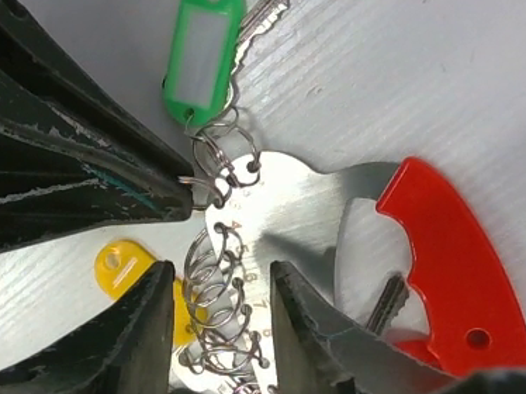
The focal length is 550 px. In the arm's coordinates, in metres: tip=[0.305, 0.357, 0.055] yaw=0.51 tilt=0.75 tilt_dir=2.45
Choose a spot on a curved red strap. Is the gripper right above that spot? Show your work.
Curved red strap: at (477, 327)
Where the gripper would land: (263, 233)
Gap right in the image ≈ 0.069 m
Gap up in the image ≈ -0.024 m
Image right, in the arm's axes = (cos(yaw), sin(yaw)) = (cos(0.51), sin(0.51)) = (0.873, 0.488)
Image up, in the arm's axes = (-sin(yaw), cos(yaw)) = (-0.488, 0.873)
Move = gap right * image right + gap up * image up = 0.069 * (0.873, 0.488) + (-0.024) * (-0.488, 0.873) = (0.072, 0.013) m
New position = tip + move = (0.305, 0.357) + (0.072, 0.013) = (0.377, 0.370) m
Distance to move = sqrt(0.072^2 + 0.013^2) = 0.073 m
Lined up (within 0.02 m)? 0.073 >= 0.02, so no
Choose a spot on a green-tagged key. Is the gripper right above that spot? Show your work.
Green-tagged key: at (211, 6)
Where the gripper would land: (263, 233)
Gap right in the image ≈ -0.018 m
Gap up in the image ≈ 0.075 m
Image right, in the arm's axes = (cos(yaw), sin(yaw)) = (cos(0.51), sin(0.51)) = (0.873, 0.488)
Image up, in the arm's axes = (-sin(yaw), cos(yaw)) = (-0.488, 0.873)
Move = gap right * image right + gap up * image up = -0.018 * (0.873, 0.488) + 0.075 * (-0.488, 0.873) = (-0.052, 0.057) m
New position = tip + move = (0.305, 0.357) + (-0.052, 0.057) = (0.253, 0.414) m
Distance to move = sqrt((-0.052)^2 + 0.057^2) = 0.077 m
Lined up (within 0.02 m)? 0.077 >= 0.02, so no
